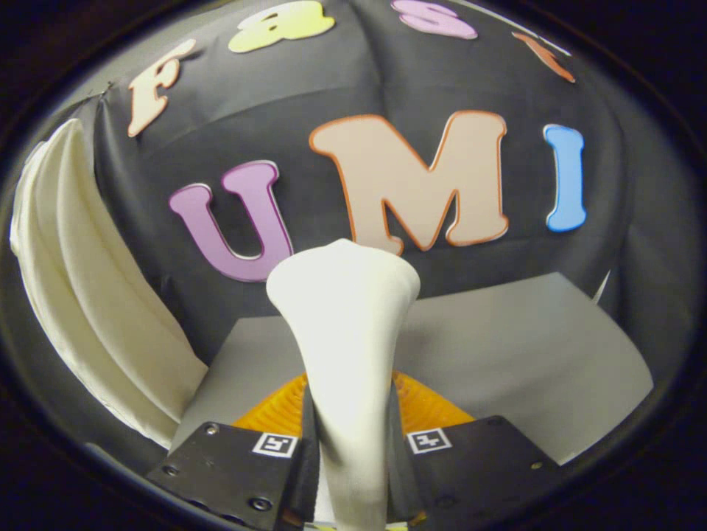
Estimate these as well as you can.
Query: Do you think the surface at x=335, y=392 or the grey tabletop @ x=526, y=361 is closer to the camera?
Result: surface at x=335, y=392
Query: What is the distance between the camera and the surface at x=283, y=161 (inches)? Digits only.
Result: 13
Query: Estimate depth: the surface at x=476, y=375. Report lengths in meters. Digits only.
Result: 0.20
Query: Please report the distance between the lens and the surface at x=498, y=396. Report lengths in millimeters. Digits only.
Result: 163
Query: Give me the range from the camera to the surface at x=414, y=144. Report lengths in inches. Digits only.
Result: 13
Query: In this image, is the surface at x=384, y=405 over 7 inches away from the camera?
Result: no
